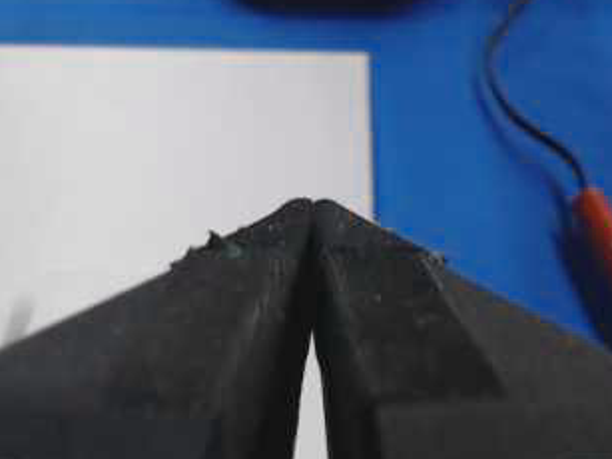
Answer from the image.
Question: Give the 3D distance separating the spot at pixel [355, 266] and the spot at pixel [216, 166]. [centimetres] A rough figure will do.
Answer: ~47 centimetres

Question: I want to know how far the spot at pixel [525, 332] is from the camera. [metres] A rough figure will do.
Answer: About 0.10 metres from the camera.

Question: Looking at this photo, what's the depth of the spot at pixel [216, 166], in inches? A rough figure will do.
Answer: The spot at pixel [216, 166] sits about 23 inches away.

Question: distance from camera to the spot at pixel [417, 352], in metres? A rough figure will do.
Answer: About 0.09 metres from the camera.

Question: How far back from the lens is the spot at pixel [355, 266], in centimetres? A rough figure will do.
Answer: I'd estimate 13 centimetres.

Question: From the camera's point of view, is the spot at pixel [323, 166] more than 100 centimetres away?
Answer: No

